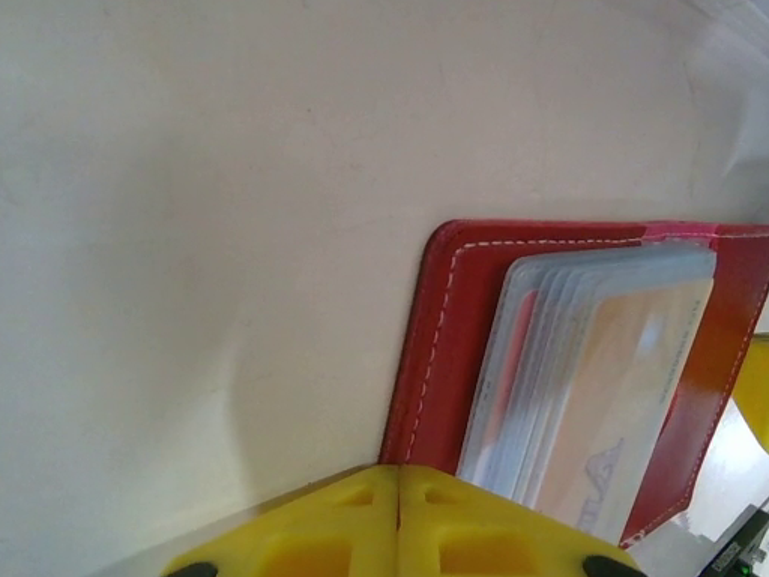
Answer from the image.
Q: In the image from the wrist camera, what shift lines the gripper up on the red cover at pixel x=467, y=259? Reply in plain English.
A: You'd go 10mm right and 37mm up.
Q: How much reach is still needed along the approach axis to get level with the red cover at pixel x=467, y=259? Reply in plain English.
A: Looks like 9mm.
